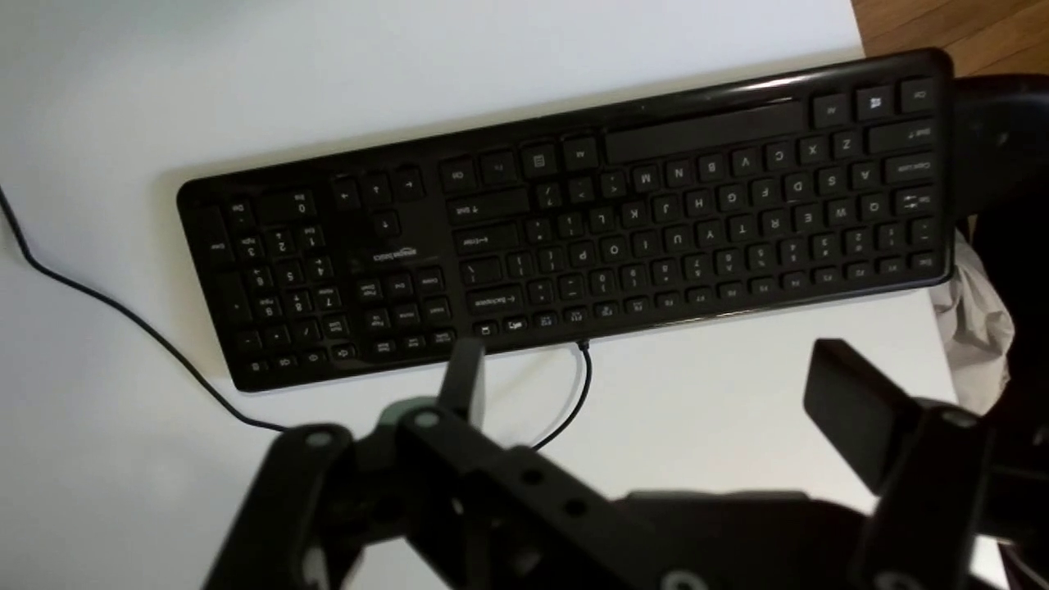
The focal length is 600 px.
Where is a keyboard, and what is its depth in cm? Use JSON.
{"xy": [701, 203], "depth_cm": 34.8}
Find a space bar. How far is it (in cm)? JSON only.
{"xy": [719, 129], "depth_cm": 33.7}
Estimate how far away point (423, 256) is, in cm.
36.2
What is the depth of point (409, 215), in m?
0.356
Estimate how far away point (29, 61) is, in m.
0.343
